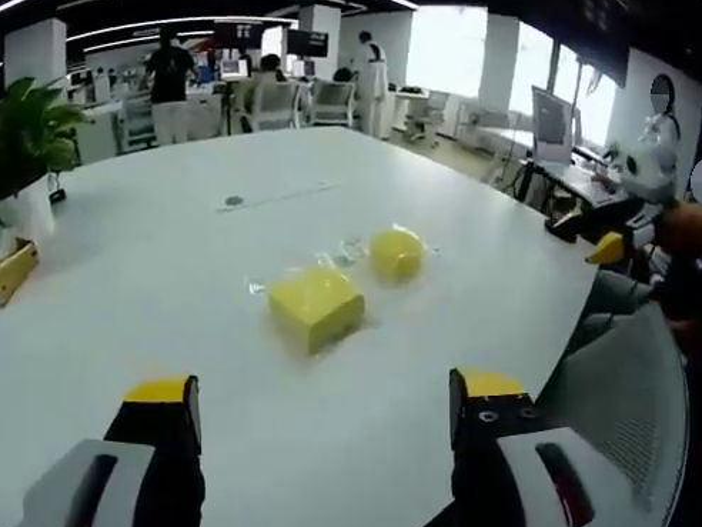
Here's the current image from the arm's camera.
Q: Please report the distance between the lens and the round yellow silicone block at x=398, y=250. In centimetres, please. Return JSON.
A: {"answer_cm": 42.1}
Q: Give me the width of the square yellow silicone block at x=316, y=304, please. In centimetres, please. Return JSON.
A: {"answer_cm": 9.8}
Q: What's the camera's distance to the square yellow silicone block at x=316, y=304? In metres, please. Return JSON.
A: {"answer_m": 0.315}
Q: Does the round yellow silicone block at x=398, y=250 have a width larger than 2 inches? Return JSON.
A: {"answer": true}
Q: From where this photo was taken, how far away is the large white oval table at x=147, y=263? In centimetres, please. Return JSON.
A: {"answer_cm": 40.7}
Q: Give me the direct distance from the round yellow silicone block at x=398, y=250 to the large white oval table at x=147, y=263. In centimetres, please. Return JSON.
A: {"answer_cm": 37.9}
